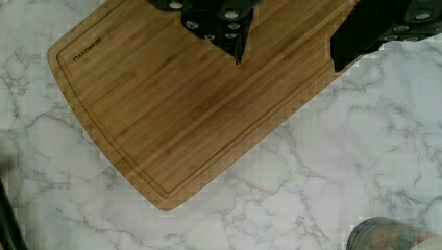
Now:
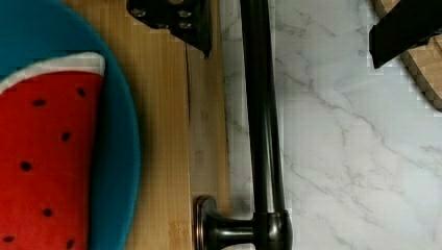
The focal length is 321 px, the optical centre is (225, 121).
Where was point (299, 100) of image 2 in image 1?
[81, 234]
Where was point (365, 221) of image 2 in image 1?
out of view
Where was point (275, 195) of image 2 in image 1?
out of view
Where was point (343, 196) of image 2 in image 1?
out of view
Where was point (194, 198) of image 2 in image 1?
out of view
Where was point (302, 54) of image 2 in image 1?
[73, 201]
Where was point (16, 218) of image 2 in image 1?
out of view
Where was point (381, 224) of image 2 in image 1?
out of view
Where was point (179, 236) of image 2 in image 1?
out of view
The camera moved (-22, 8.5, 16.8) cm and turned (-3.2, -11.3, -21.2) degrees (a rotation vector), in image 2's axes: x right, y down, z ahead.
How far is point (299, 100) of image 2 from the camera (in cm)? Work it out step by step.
In image 1: (81, 234)
Lens distortion: small
With the camera's turn undone = (81, 234) rotated by (3.2, 11.3, 21.2) degrees = (127, 164)
Shift in x = 127 - 299 = -172 px
Pixels from centre = 127 - 225 = -98 px
Depth = (focal length * move right - pixels from centre * move ahead) / shift = (321 * (-22) - (-98) * 16.8) / (-172) = (-7062 - (-1646.4)) / (-172) = -5415.6 / (-172) = 31.5 cm
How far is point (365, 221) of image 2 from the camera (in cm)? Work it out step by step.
In image 1: out of view, so can't triangulate
Depth by eye ~ 29.3 cm
